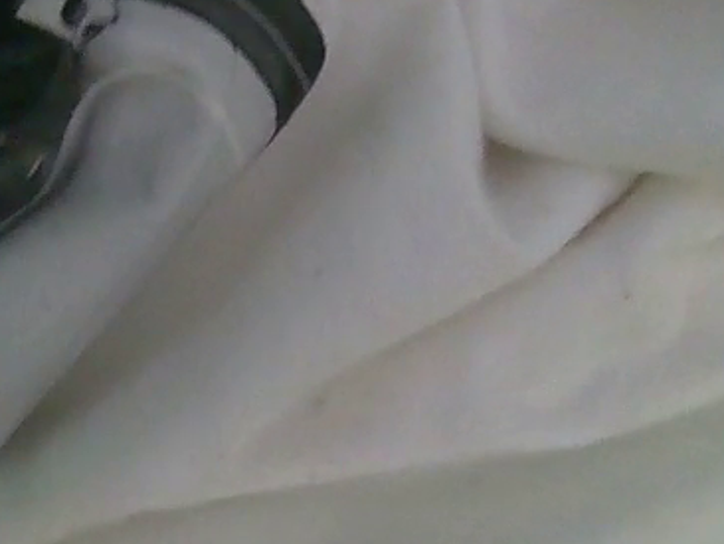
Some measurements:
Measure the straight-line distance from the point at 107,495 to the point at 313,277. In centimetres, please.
approximately 3.5 centimetres
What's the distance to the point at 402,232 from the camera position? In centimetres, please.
approximately 9.5 centimetres
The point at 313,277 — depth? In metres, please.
approximately 0.091 metres
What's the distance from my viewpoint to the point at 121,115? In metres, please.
approximately 0.085 metres
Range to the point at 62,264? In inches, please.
approximately 3.3 inches
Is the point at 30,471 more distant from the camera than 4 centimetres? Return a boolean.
true
